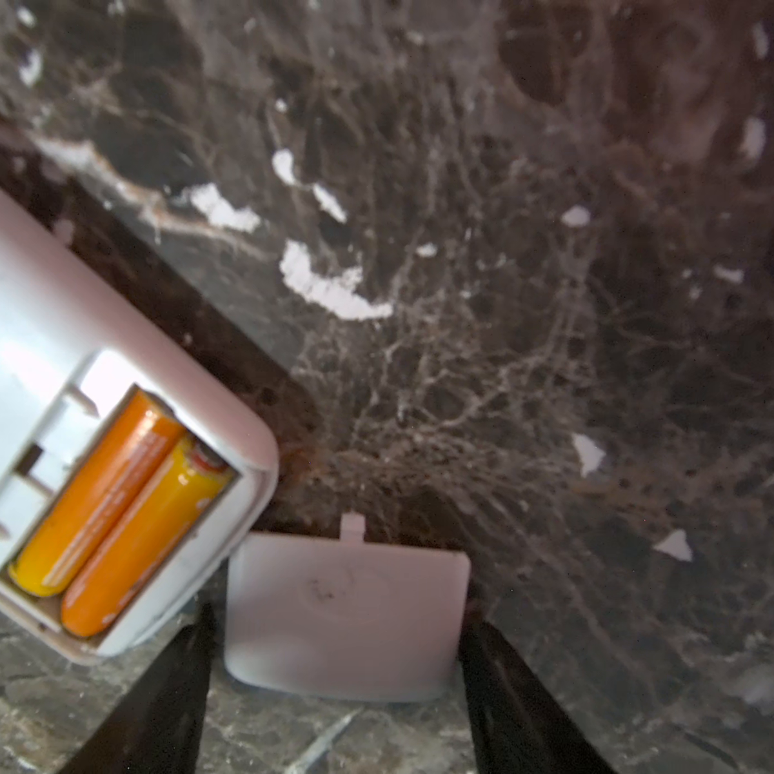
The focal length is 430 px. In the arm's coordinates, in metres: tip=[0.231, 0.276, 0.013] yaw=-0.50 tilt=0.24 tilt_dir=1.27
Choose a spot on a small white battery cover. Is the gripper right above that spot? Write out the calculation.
Small white battery cover: at (344, 614)
Spot straight below the gripper: (328, 651)
Offset right in the picture ≈ 0.004 m
Offset up in the picture ≈ 0.012 m
Picture right, in the arm's axes = (cos(yaw), sin(yaw)) = (cos(-0.50), sin(-0.50)) = (0.878, -0.479)
Picture up, in the arm's axes = (-sin(yaw), cos(yaw)) = (0.479, 0.878)
Move = offset right × picture right + offset up × picture up = 0.004 × (0.878, -0.479) + 0.012 × (0.479, 0.878) = (0.009, 0.009) m
Goal = tip + move = (0.231, 0.276) + (0.009, 0.009) = (0.240, 0.285) m
Distance to move = √(0.009² + 0.009²) = 0.013 m
Lined up (within 0.02 m)? 0.013 < 0.02, so yes
